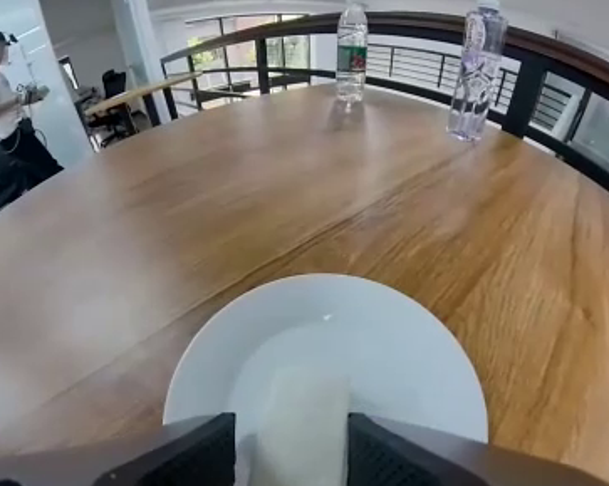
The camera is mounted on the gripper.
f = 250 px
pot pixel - Not visible.
the wooden table at (255,195) distance to camera - 24.7 cm.
the surface at (69,317) observed depth - 14.2 cm.
white round plate (x, y) - (421,362)
the surface at (197,126) observed depth - 45.9 cm.
